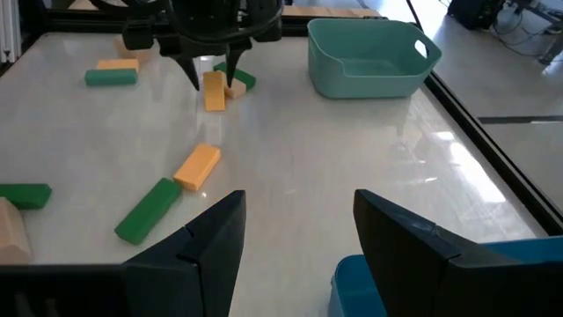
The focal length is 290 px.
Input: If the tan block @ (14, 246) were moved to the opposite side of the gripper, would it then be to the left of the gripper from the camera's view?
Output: No.
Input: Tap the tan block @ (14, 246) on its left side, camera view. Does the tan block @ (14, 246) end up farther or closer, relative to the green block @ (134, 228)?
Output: Closer.
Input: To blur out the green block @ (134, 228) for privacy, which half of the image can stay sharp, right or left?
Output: Right.
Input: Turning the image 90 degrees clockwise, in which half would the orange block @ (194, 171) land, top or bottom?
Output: Top.
